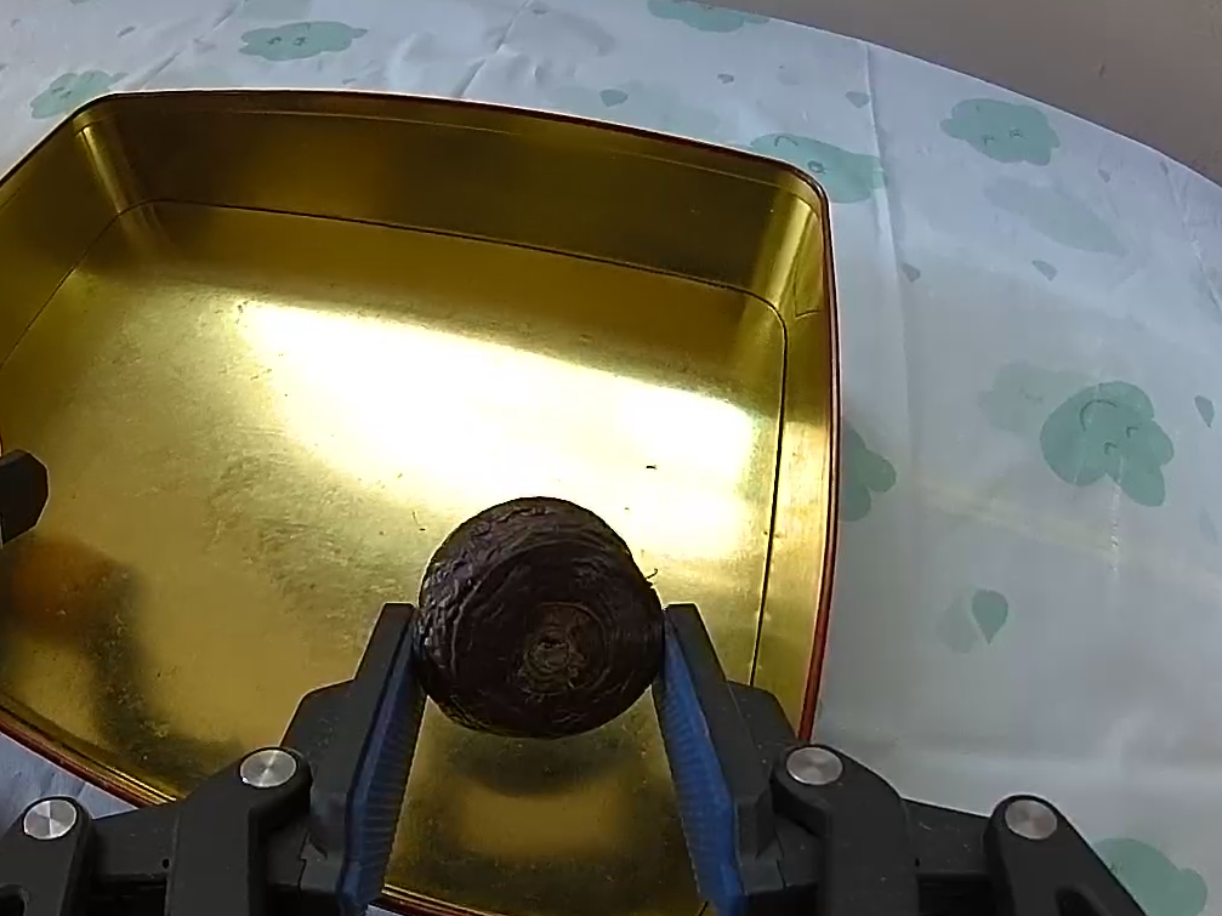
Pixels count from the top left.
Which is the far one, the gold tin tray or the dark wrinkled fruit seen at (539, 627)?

gold tin tray

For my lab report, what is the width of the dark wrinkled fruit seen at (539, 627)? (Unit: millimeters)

36

